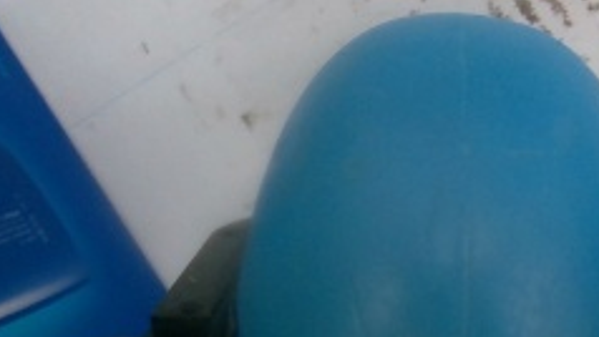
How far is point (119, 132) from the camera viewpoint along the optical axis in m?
0.28

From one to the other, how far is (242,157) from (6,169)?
0.10 meters

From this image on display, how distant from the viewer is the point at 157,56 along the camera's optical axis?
273mm

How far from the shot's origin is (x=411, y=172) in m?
0.07

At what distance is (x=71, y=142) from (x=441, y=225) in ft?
0.83

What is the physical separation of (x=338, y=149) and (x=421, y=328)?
0.03 m

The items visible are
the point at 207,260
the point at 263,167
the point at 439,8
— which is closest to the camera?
the point at 207,260

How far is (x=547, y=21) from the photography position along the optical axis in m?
0.24

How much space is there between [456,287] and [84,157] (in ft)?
0.84

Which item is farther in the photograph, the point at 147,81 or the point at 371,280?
the point at 147,81

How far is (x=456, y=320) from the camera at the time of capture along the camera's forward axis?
0.06m

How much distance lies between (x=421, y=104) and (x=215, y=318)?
0.04 meters

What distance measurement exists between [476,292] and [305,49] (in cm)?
20.8

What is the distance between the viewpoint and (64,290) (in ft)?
0.75

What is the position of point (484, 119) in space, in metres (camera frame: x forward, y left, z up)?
(0.077, -0.027, 0.007)

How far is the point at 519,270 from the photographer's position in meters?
0.07

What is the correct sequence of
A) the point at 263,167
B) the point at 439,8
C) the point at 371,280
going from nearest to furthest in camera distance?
the point at 371,280, the point at 439,8, the point at 263,167

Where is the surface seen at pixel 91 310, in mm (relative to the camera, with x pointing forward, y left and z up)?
(235, 86, -60)

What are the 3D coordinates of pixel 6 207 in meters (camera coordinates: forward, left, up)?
(0.224, 0.112, -0.016)

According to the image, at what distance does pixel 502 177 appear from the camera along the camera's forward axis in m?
0.07

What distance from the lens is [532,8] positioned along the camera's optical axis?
238 mm

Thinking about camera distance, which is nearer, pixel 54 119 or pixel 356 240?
pixel 356 240

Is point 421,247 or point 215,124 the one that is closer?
point 421,247
